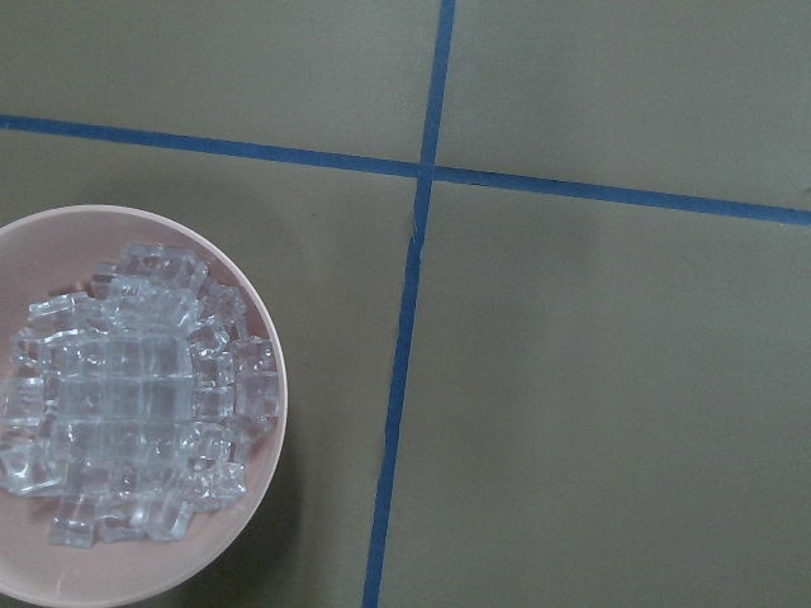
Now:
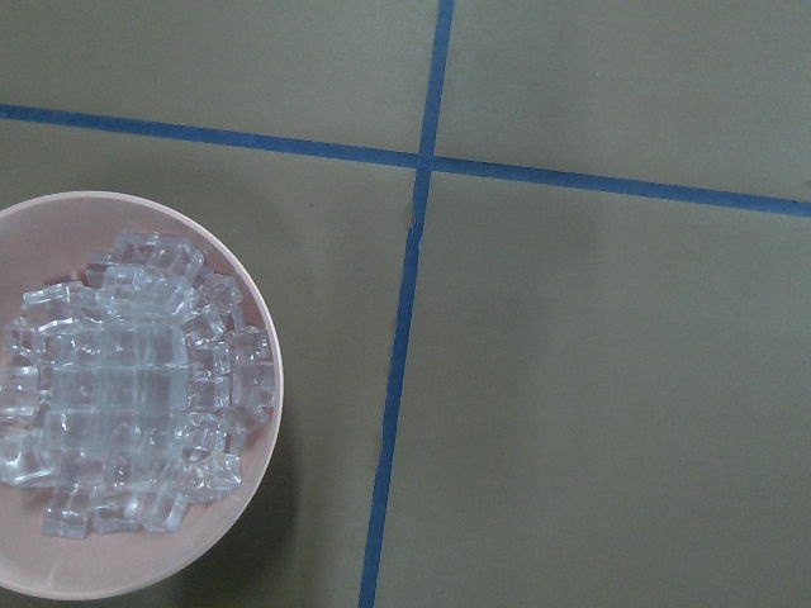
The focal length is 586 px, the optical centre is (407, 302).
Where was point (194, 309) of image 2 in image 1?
[198, 320]
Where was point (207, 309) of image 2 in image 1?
[211, 320]
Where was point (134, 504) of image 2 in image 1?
[140, 514]
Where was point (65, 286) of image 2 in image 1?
[70, 298]
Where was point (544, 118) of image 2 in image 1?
[544, 128]
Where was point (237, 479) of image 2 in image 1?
[242, 488]
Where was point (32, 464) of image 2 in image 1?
[39, 474]
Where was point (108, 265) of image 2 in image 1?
[113, 276]
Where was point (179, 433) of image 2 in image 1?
[184, 443]
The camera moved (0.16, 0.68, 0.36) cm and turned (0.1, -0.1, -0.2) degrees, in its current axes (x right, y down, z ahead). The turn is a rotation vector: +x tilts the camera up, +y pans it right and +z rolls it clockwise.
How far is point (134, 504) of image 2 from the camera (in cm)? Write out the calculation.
Match in image 1: (140, 514)
Lens distortion: small
With the camera's turn undone = (140, 514) rotated by (-0.1, 0.1, 0.2) degrees = (140, 514)
Shift in y = 514 - 504 = 10 px
Pixels from centre = 514 - 302 = 212 px
Depth = (focal length * move down - pixels from centre * move ahead) / shift = (586 * 0.68 - 212 * 0.36) / 10 = (398.48 - 76.32) / 10 = 322.16 / 10 = 32.2 cm
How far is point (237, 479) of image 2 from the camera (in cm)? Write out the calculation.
Match in image 1: (242, 488)
Lens distortion: small
With the camera's turn undone = (242, 488) rotated by (-0.1, 0.1, 0.2) degrees = (242, 488)
Shift in y = 488 - 479 = 9 px, too small to triangulate
Depth by eye ≈ 33.2 cm
